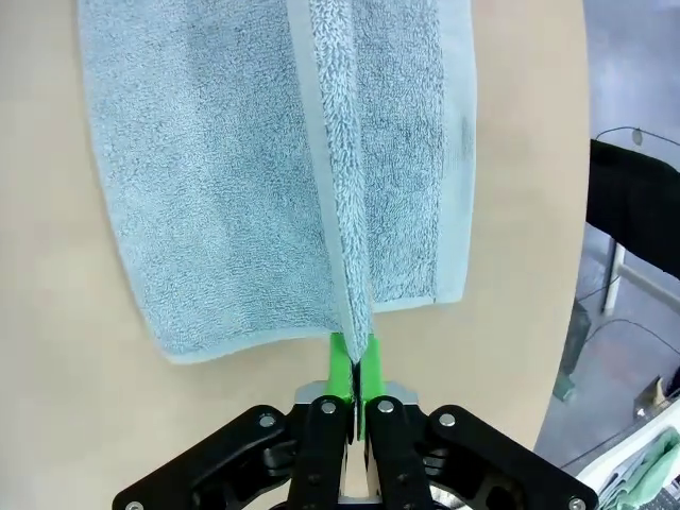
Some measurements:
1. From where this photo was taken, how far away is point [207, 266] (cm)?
18.1cm
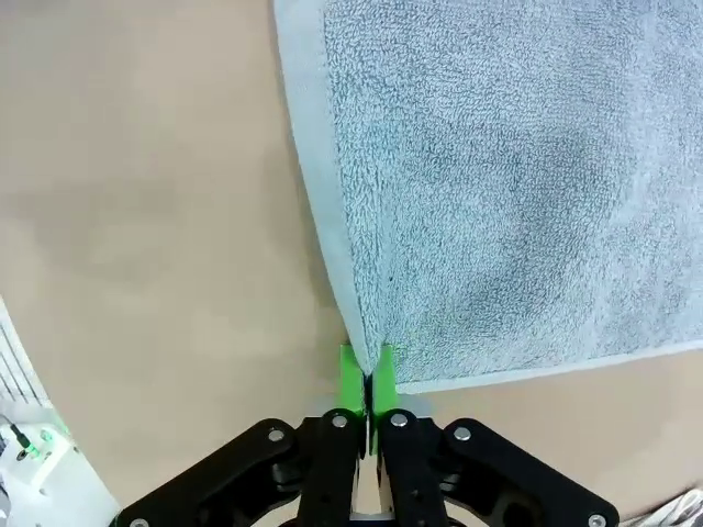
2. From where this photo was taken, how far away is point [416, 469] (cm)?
8.5cm
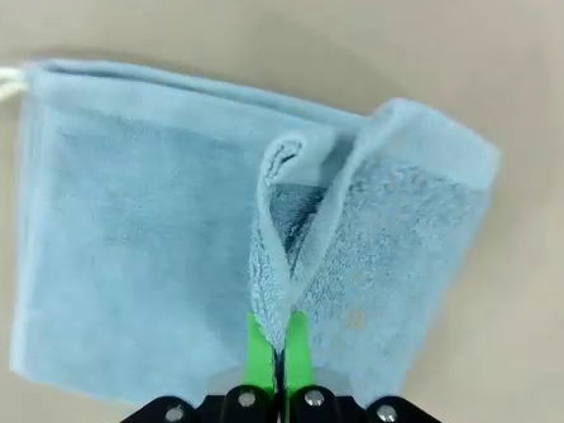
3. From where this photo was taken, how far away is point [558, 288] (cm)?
26.0cm
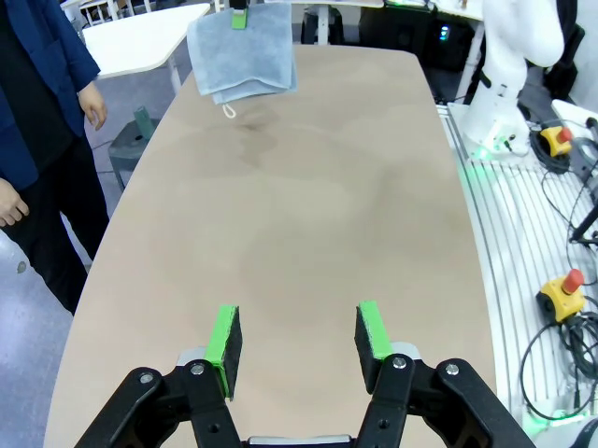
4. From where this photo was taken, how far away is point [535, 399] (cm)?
44.3cm
